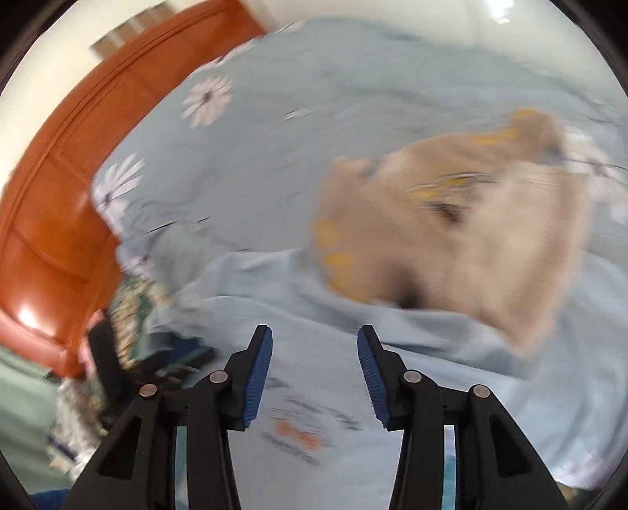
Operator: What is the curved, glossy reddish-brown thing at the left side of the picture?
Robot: A wooden headboard
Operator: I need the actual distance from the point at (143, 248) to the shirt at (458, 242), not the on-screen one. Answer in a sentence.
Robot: A straight line from the point at (143, 248) to the shirt at (458, 242) would be 55 centimeters long.
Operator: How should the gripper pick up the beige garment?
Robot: Pinch a raised fold and lift gently
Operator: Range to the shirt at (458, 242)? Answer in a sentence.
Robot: The estimated depth of the shirt at (458, 242) from the camera is 22 centimeters.
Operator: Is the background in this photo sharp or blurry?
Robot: The background is blurry, while the gripper fingers look sharper.
